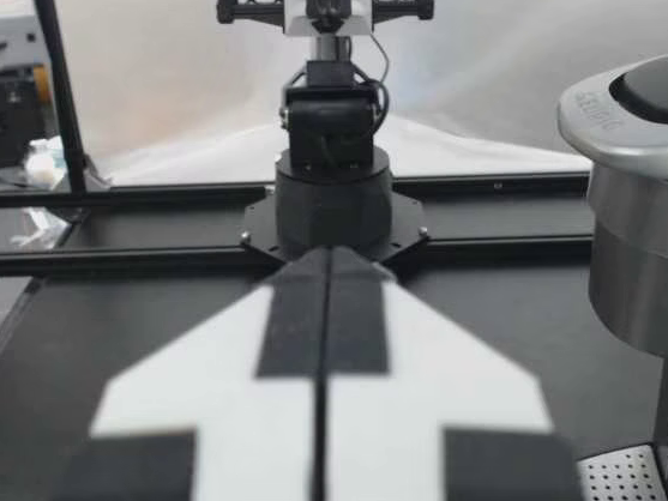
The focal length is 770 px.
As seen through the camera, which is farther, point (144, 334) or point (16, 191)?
point (16, 191)

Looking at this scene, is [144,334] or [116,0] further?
[116,0]

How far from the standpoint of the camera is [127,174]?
1.045 metres

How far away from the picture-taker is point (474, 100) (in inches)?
41.23

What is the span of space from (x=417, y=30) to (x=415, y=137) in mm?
151

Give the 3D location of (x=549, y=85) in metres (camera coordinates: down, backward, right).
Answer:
(-0.211, -0.992, 0.276)

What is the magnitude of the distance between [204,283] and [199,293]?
0.020 metres

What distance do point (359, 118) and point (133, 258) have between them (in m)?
0.290

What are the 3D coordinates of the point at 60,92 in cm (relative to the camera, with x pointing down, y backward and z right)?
(-19.6, -94.8, -34.0)

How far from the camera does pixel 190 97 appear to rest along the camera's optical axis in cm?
105.5

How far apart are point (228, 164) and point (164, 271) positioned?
0.303 m

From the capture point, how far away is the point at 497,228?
2.841ft

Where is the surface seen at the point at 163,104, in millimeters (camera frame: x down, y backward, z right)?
(-200, -1052, -234)

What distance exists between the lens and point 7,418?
590 mm

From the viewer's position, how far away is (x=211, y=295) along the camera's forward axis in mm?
756

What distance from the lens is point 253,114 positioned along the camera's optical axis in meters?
1.084

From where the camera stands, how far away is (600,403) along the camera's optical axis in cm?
58.9

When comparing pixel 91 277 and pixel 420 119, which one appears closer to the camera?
pixel 91 277

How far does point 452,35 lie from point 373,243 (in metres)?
0.389

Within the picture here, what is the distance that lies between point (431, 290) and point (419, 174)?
269 millimetres

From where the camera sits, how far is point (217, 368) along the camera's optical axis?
0.253 ft
